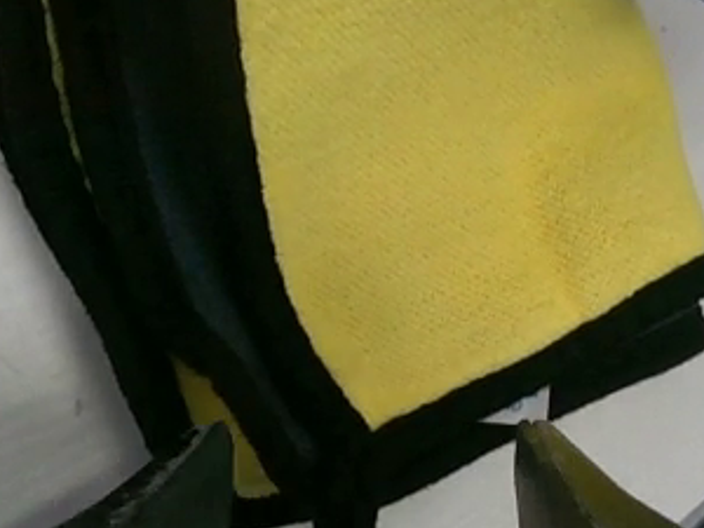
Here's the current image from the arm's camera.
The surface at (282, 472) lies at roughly 0.172 m from the camera.
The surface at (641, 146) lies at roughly 0.215 m from the camera.
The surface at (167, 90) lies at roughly 0.163 m from the camera.
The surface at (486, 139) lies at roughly 0.200 m from the camera.
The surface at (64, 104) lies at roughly 0.167 m from the camera.
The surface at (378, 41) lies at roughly 0.182 m from the camera.
